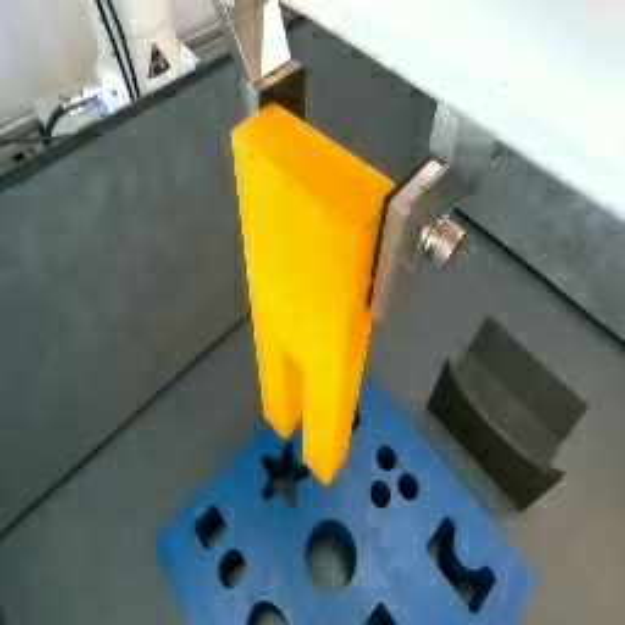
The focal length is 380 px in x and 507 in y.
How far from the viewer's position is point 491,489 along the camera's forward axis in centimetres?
39.0

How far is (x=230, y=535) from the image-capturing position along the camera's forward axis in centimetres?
32.4

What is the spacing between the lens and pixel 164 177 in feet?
1.393

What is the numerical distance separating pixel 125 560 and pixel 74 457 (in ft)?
0.330

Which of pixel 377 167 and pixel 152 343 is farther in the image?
pixel 377 167

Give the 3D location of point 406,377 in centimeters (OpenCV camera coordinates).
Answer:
(11.9, 5.4, 44.8)

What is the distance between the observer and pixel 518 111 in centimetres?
6.7

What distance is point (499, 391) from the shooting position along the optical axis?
43.1 centimetres

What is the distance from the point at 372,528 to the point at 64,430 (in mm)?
315

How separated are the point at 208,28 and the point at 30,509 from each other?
2.695ft

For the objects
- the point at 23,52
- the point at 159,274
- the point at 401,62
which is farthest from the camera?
the point at 23,52

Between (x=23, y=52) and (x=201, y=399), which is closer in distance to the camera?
(x=201, y=399)

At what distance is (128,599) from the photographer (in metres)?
0.346

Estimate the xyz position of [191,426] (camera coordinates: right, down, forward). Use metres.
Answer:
(-0.125, 0.092, 0.422)

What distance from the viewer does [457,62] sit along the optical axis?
71 millimetres

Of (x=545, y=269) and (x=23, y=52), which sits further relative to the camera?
(x=23, y=52)

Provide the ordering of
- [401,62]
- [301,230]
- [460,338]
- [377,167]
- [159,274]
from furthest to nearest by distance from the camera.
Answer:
[377,167] > [460,338] > [159,274] > [301,230] > [401,62]

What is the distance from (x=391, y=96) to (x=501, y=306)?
0.915 ft

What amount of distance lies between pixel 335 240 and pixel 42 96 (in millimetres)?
916

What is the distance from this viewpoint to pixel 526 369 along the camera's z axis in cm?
42.1

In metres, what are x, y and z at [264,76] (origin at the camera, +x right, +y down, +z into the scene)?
(-0.014, -0.063, 0.133)

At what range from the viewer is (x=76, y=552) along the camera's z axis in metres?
0.364

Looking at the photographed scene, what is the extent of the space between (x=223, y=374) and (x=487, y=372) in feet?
1.011
